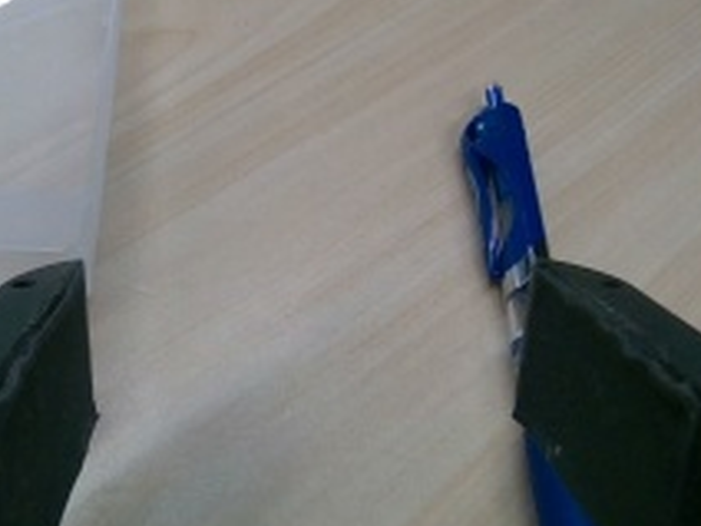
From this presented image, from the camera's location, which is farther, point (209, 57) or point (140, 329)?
point (209, 57)

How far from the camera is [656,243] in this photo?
0.19m

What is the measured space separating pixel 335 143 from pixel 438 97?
0.119 feet

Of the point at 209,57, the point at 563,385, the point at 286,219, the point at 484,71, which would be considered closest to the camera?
the point at 563,385

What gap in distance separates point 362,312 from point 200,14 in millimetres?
103

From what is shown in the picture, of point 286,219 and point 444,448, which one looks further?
point 286,219

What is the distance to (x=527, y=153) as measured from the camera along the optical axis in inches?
7.31

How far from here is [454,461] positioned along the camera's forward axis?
0.15 m

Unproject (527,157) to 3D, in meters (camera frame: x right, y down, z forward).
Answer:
(0.042, -0.026, 0.185)

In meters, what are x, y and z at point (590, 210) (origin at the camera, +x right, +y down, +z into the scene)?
(0.060, -0.014, 0.195)

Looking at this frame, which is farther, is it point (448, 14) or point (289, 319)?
point (448, 14)

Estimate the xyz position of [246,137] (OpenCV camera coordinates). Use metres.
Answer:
(-0.027, -0.032, 0.182)

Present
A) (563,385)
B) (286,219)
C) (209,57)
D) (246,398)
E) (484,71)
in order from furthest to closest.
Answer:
(484,71) → (209,57) → (286,219) → (246,398) → (563,385)

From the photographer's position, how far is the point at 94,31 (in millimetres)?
190

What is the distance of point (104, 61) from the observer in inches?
7.25

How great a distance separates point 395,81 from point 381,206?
0.149 ft

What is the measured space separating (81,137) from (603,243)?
132 millimetres

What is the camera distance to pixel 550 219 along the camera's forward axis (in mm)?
190

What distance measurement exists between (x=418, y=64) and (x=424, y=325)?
0.09 m

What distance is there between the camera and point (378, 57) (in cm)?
20.9

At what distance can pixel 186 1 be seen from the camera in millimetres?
204

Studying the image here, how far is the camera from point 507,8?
235 mm

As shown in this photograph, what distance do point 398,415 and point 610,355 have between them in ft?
0.23
